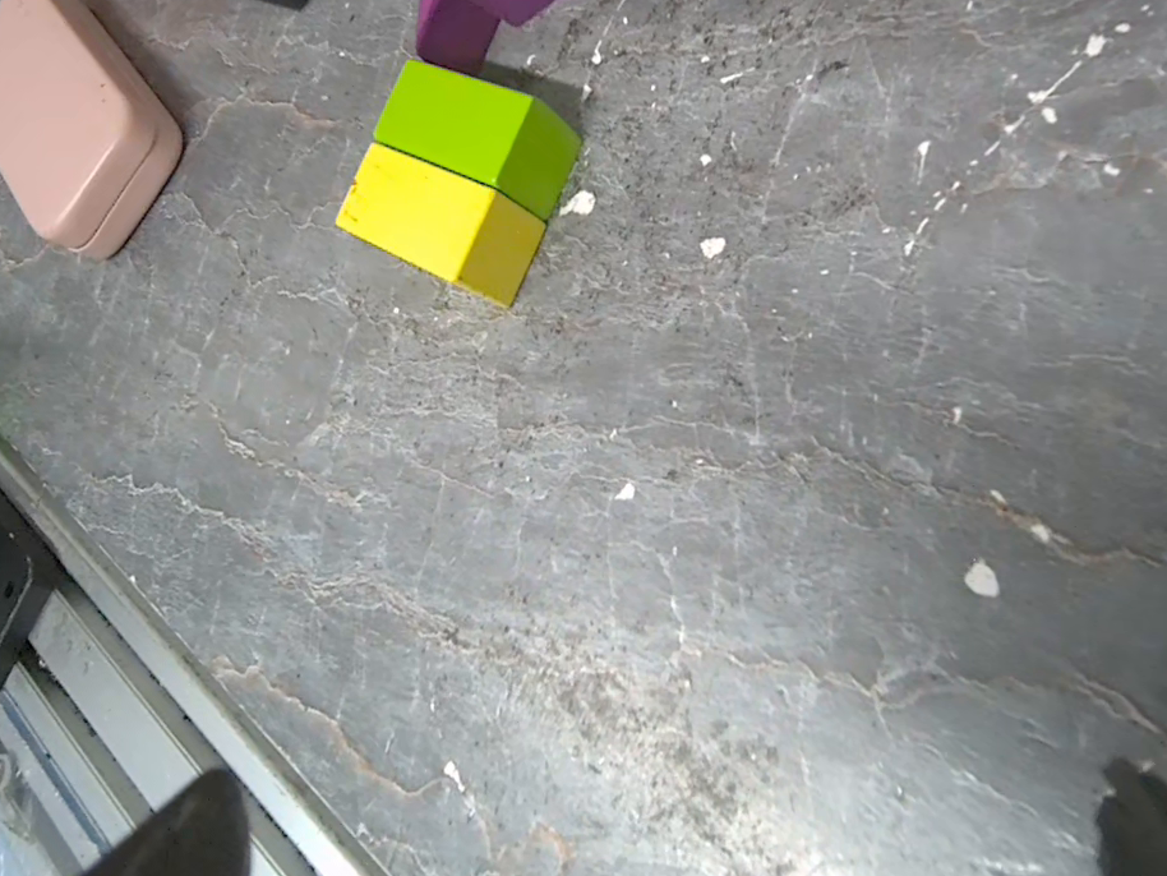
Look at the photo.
The width of the yellow brick at 415,208 is 3 cm.
The nearer to the camera, of the pink case at 74,123 and the yellow brick at 415,208, is the yellow brick.
In the real world, the longest dimension of the yellow brick at 415,208 is about 6 cm.
